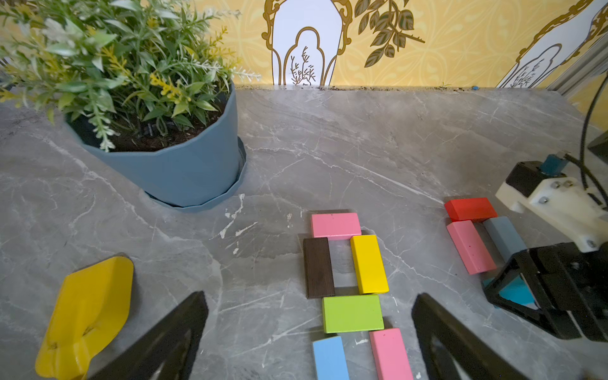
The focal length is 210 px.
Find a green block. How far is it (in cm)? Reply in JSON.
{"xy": [351, 313], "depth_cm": 21.7}
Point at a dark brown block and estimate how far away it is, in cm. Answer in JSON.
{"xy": [317, 262], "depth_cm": 23.9}
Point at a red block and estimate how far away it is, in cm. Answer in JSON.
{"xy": [476, 210], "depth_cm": 29.5}
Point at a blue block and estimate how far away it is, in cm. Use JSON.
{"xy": [330, 359], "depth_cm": 19.7}
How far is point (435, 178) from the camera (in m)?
0.337
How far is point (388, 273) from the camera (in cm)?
25.5
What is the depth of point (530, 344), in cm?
23.1
